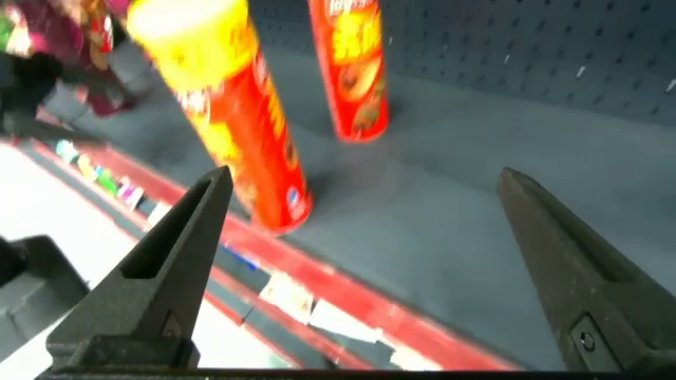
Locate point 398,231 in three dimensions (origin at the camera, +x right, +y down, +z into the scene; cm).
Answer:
(5.7, 3.9, 32.6)

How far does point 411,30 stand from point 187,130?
332 mm

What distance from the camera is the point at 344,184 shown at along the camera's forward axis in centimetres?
37.6

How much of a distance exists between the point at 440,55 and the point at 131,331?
0.458 metres

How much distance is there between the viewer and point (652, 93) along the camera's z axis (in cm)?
34.7

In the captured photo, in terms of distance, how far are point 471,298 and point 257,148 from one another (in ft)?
0.664

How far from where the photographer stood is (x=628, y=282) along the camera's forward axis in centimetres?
7.6

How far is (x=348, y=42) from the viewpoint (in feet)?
1.022

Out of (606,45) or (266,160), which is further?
(606,45)

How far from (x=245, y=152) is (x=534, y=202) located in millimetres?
198

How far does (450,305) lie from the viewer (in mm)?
275

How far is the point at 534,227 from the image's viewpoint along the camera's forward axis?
3.91 inches

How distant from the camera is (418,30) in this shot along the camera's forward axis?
434 mm

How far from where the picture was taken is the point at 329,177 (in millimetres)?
386

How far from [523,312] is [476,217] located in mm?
90

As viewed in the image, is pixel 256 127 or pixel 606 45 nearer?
pixel 256 127

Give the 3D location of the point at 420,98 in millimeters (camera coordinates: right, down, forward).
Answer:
(108, -118, 450)

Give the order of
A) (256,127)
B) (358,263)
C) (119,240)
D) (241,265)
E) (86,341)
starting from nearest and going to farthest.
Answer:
(86,341) < (256,127) < (358,263) < (241,265) < (119,240)

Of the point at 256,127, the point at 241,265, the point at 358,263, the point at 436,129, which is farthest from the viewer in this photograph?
the point at 241,265

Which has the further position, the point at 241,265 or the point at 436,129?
the point at 241,265

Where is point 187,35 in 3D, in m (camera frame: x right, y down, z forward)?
(-0.078, -0.081, 0.182)

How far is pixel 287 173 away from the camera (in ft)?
0.971

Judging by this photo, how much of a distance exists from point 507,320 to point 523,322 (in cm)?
1.1
